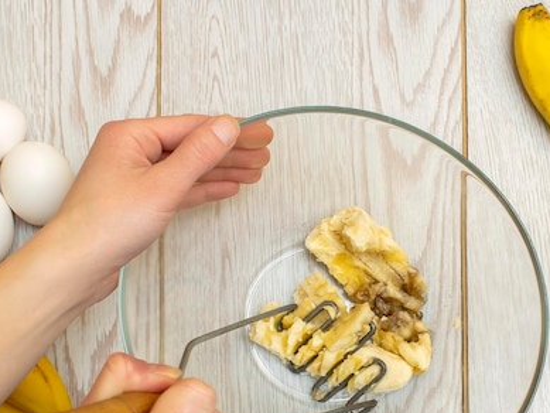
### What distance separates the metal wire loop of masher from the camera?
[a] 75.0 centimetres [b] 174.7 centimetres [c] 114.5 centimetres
[a] 75.0 centimetres

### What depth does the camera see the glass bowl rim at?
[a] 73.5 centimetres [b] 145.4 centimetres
[a] 73.5 centimetres

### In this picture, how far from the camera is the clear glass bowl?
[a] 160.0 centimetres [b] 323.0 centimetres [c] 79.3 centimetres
[c] 79.3 centimetres

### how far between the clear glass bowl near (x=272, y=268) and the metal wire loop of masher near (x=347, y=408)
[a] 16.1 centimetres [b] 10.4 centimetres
[b] 10.4 centimetres

